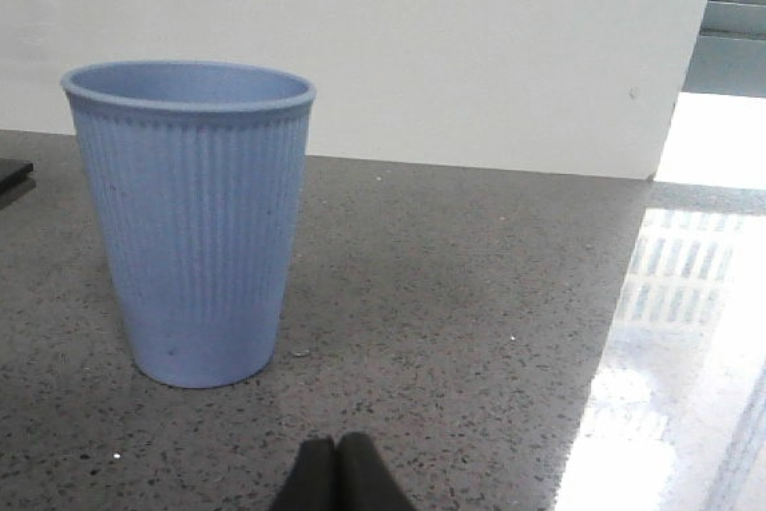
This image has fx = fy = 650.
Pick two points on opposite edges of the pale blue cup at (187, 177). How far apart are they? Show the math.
Actual size: about 12.6 cm
Opposite edges: (187, 62), (187, 387)
Apparent size = 387 - 62 = 325 px
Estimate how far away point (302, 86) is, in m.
0.234
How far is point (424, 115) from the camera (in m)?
0.524
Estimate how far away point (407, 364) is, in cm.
27.5
